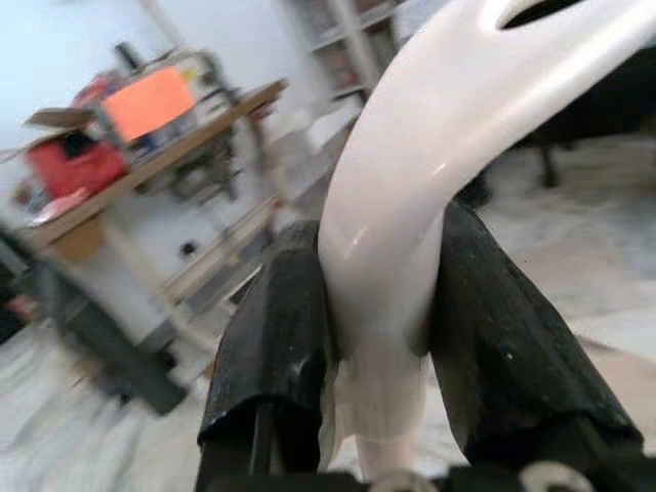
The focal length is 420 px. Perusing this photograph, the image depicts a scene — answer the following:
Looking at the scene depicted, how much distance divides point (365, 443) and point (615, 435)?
2.16 inches

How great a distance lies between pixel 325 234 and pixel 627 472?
0.08 m

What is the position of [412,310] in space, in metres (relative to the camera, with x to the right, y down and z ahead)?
(0.014, 0.012, 0.069)

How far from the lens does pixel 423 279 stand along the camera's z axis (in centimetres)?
6.6

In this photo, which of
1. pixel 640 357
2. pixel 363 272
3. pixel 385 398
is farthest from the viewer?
pixel 640 357

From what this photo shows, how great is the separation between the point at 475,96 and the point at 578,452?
0.07 meters

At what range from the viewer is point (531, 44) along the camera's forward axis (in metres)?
0.08

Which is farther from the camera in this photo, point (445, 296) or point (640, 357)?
point (640, 357)

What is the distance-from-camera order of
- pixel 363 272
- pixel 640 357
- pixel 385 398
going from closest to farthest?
1. pixel 363 272
2. pixel 385 398
3. pixel 640 357

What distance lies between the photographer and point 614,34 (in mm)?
77

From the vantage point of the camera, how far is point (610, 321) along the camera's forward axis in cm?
89.6

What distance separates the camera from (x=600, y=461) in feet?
0.23

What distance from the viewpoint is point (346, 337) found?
74 mm

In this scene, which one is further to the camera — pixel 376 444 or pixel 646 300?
pixel 646 300

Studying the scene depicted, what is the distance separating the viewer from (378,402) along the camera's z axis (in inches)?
3.55

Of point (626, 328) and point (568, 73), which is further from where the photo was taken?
point (626, 328)

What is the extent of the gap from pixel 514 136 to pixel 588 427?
0.06 m

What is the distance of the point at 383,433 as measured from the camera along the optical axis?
102 millimetres

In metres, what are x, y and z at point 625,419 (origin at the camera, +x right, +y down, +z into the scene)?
(0.059, 0.036, 0.082)

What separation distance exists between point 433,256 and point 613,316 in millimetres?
1045

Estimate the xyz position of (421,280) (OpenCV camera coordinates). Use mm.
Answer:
(15, 6, 66)

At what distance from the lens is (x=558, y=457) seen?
0.08m
